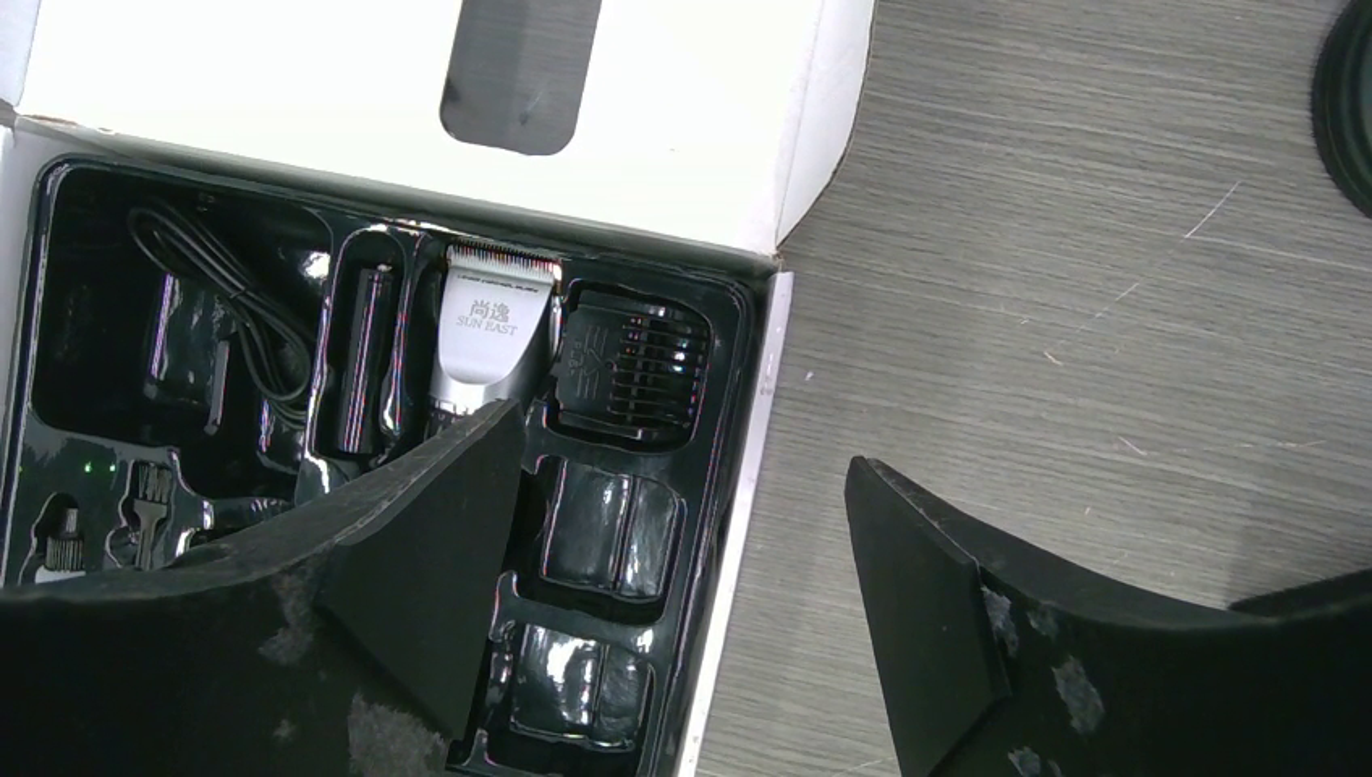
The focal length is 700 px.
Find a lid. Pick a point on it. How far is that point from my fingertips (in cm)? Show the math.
Where the fingertips would meet: pixel (675, 470), depth ≈ 14.9 cm
Lid: pixel (631, 114), depth ≈ 22.1 cm
Ahead = object depth - fingertip depth = 22.1 - 14.9 = 7.2 cm
Right of the fingertips ≈ -1.5 cm
Down from the fingertips ≈ -10.5 cm
Total distance = √(ahead² + right² + down²) = √(7.2² + (-1.5)² + (-10.5)²) = 12.8 cm
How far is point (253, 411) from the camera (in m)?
0.264
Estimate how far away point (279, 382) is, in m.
0.258
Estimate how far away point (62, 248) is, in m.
0.241
